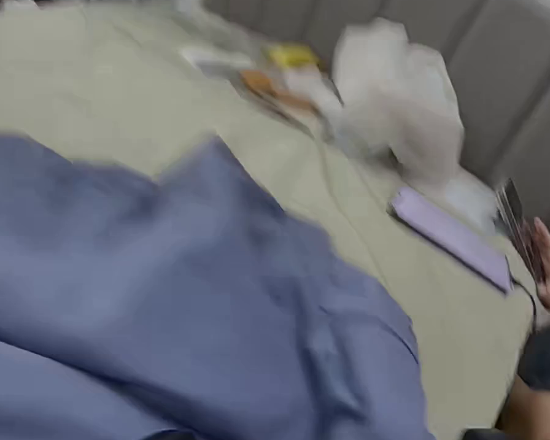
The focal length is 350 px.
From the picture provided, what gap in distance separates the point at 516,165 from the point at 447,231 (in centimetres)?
25.5

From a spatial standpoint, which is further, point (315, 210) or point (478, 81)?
point (478, 81)

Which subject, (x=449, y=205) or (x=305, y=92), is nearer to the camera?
(x=449, y=205)

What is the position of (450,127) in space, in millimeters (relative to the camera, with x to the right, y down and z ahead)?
(227, -131, 415)

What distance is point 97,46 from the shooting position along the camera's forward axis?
1.494 feet

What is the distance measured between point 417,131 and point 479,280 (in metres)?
0.200

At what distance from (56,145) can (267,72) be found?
420 millimetres

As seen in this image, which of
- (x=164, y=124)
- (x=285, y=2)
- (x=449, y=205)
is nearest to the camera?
(x=164, y=124)

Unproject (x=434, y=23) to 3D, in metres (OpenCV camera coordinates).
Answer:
(0.267, -0.366, 0.524)

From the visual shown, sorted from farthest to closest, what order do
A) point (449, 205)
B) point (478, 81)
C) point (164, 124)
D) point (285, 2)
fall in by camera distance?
point (285, 2) > point (478, 81) > point (449, 205) > point (164, 124)

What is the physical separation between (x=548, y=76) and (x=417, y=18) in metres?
0.255

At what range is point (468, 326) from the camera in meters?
0.257

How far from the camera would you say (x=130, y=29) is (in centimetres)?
57.6

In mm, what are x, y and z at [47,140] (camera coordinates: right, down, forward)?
(-188, -71, 249)

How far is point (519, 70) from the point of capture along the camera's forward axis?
445 millimetres

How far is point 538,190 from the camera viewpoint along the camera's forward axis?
0.466 metres

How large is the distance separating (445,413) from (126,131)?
1.106 feet

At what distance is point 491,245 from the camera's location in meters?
0.380

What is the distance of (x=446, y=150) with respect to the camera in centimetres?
42.5

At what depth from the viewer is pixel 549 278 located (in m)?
0.420

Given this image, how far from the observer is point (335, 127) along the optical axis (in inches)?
17.92

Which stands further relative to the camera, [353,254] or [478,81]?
[478,81]

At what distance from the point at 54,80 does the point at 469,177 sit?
615mm
